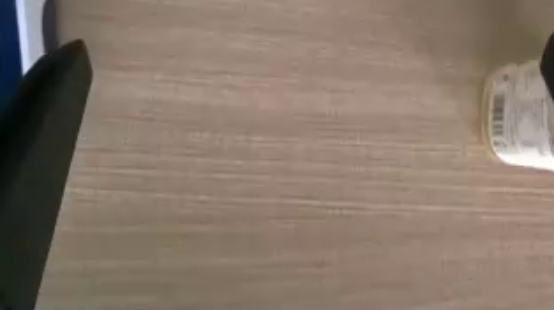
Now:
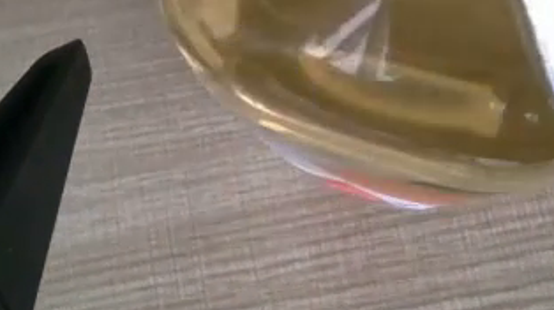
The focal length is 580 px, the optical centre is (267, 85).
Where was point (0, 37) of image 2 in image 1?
out of view
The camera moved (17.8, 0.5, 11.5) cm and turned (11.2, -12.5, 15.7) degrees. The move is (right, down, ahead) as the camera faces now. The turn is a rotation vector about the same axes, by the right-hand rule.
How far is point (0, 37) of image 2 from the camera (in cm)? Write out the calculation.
Match in image 1: out of view, so can't triangulate
Estimated depth ≈ 22.0 cm
